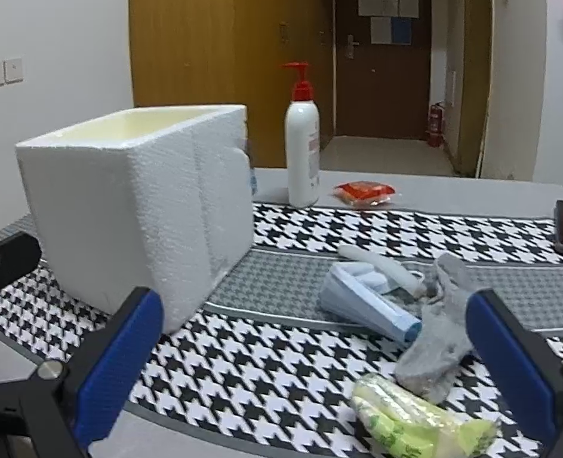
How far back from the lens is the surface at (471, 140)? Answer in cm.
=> 252
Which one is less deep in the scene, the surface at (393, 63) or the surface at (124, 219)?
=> surface at (124, 219)
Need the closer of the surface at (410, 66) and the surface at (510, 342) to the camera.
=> surface at (510, 342)
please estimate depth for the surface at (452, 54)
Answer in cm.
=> 285
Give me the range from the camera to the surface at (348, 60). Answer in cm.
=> 357
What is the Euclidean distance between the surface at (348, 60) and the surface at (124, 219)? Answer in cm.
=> 386
